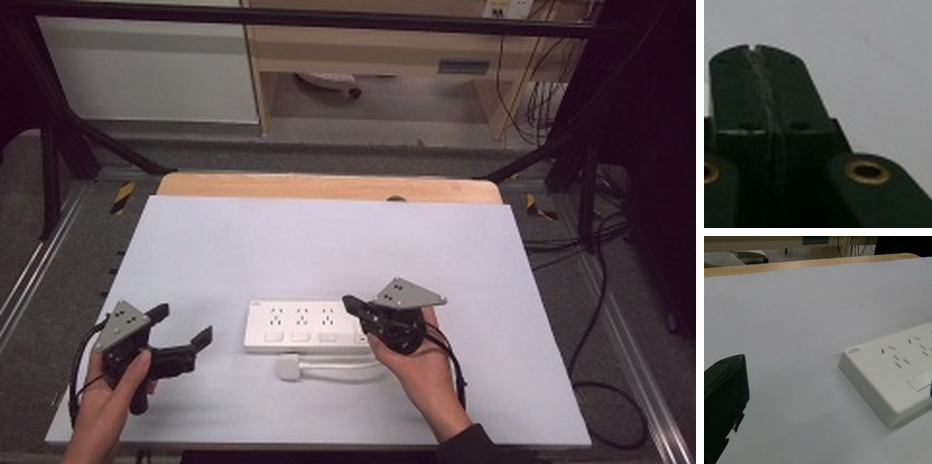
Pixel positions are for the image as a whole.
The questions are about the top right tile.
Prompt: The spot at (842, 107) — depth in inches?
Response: about 9.8 inches

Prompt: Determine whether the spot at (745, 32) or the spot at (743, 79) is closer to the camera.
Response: the spot at (743, 79)

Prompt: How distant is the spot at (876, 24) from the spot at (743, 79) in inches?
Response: about 8.3 inches

